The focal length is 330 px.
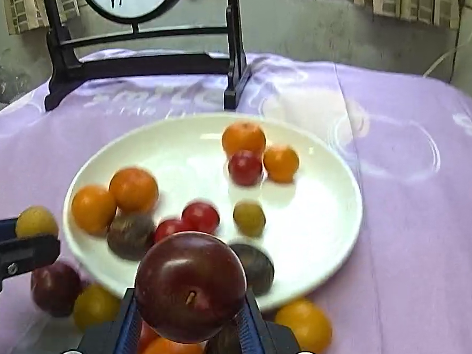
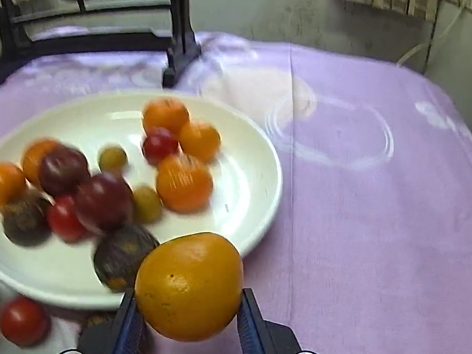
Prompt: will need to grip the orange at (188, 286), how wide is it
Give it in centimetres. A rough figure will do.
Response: 4 centimetres

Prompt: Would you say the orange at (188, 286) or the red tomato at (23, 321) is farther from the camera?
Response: The red tomato

